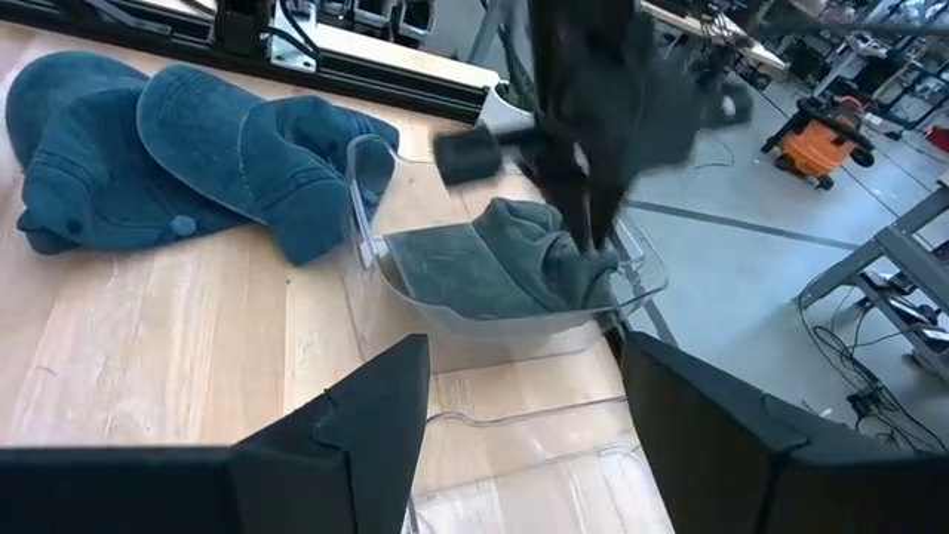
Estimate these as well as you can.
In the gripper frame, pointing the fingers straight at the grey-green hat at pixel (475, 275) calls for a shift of 0.01 m to the left and 0.07 m down.
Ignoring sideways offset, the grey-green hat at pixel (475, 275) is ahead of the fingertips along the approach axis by 0.24 m.
